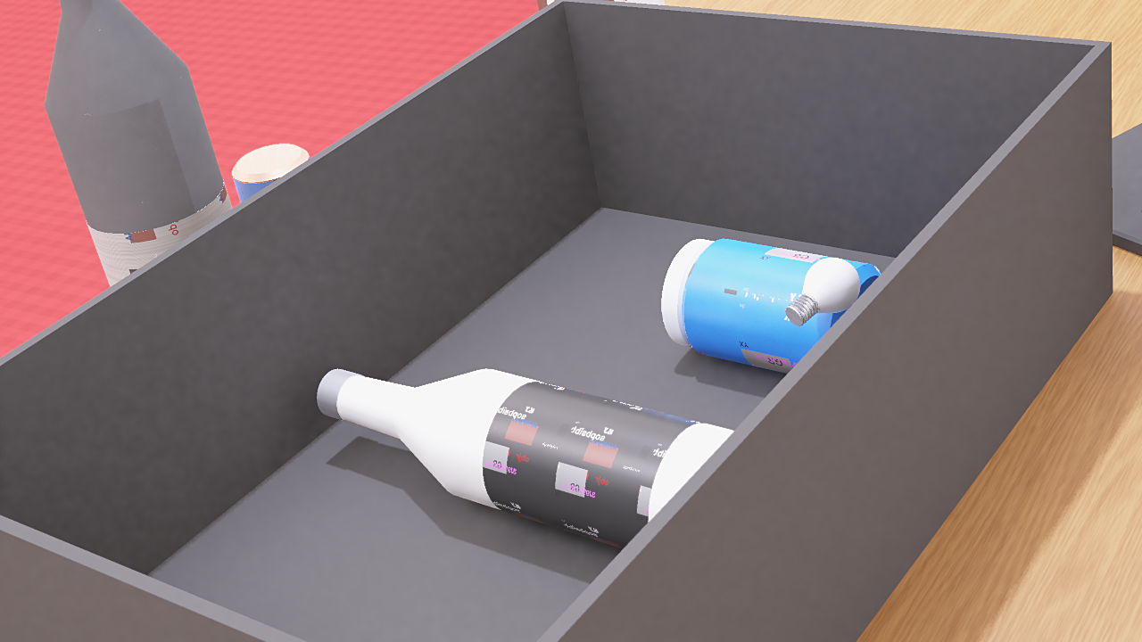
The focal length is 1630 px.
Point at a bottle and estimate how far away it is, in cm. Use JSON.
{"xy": [534, 446], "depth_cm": 87.4}
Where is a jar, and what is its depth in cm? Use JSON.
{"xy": [745, 301], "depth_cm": 97.6}
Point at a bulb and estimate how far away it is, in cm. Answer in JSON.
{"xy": [825, 291], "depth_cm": 91.7}
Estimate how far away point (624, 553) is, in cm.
62.3
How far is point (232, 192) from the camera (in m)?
3.617
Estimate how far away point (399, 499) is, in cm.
96.7
